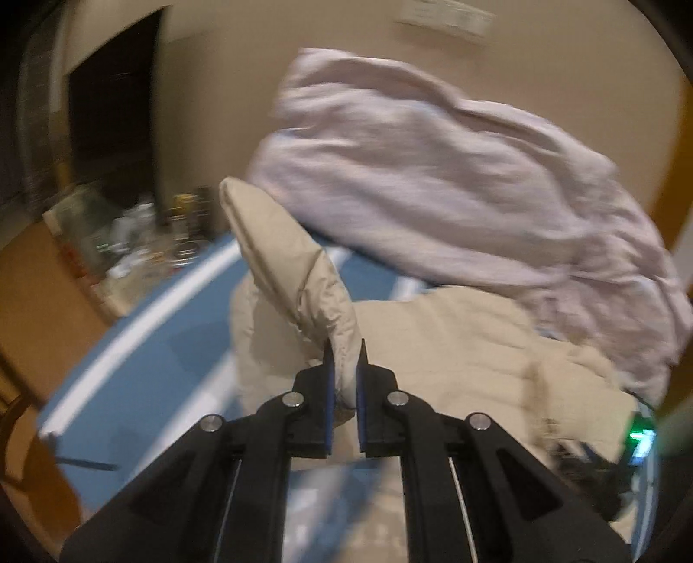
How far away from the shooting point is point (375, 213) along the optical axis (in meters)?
0.40

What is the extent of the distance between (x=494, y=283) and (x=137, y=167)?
0.90 m

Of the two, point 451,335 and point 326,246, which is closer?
point 451,335

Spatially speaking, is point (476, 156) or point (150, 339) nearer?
point (150, 339)

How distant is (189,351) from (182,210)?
630 mm

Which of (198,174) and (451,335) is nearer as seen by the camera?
(451,335)

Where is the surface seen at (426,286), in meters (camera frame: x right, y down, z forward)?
(0.132, 0.007, 0.416)

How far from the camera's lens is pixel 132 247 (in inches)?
23.94

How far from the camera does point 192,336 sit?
0.26 meters

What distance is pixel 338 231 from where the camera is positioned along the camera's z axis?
1.367 ft

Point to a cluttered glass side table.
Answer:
[130, 247]

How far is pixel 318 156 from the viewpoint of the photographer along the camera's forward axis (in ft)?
1.28

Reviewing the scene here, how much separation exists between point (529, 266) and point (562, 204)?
0.408 ft

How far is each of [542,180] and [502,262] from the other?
151 mm

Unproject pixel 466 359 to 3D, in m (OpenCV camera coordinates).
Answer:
(0.147, 0.094, 0.289)

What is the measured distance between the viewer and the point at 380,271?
0.42m

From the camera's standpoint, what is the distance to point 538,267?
36.4cm

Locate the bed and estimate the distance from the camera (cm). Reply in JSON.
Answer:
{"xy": [143, 347], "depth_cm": 23.2}

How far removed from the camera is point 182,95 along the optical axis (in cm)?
54.1
